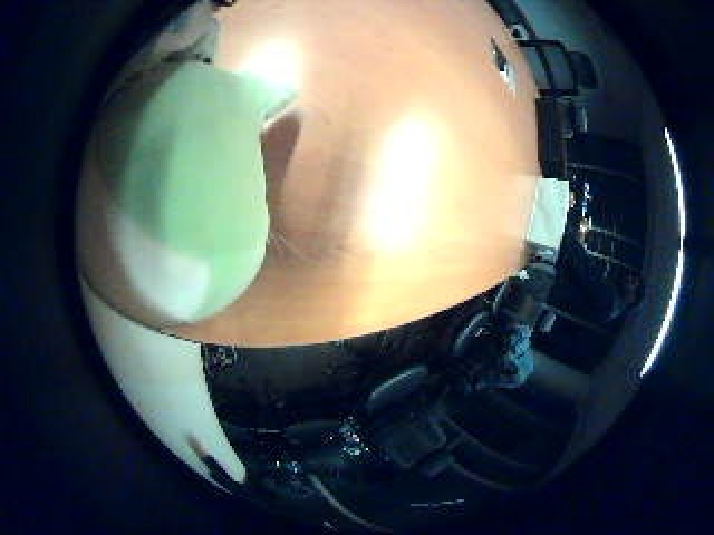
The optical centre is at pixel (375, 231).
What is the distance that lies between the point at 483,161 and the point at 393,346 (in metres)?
1.777

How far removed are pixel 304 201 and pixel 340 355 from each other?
150.5 centimetres

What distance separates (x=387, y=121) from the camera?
0.149 m

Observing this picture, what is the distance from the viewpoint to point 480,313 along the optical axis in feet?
3.826

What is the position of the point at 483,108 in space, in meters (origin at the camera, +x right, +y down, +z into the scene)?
(0.206, -0.231, 0.237)

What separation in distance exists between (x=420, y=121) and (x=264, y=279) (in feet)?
0.757

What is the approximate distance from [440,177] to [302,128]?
0.565ft

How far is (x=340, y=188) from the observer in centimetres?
14.2

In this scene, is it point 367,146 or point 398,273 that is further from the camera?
point 398,273

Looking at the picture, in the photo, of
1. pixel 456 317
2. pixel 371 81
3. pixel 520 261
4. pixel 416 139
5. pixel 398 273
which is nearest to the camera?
pixel 371 81

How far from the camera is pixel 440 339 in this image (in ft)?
5.963

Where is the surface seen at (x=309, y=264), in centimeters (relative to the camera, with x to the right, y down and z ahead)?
(-6.1, 3.3, 14.2)

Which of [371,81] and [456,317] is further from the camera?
[456,317]

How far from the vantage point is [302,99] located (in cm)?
10.6

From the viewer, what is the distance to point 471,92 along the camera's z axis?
8.33 inches

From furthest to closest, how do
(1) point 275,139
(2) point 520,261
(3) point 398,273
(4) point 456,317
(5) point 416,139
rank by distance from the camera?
(4) point 456,317 → (2) point 520,261 → (3) point 398,273 → (5) point 416,139 → (1) point 275,139

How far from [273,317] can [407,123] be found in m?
0.244

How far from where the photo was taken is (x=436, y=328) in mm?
1759

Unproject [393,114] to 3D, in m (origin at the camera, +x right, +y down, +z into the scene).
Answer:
(0.018, -0.118, 0.151)

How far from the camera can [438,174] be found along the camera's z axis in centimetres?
20.2

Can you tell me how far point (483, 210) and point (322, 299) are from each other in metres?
0.317

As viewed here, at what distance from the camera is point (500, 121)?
0.935ft

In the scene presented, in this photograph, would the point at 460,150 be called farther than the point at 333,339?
Yes
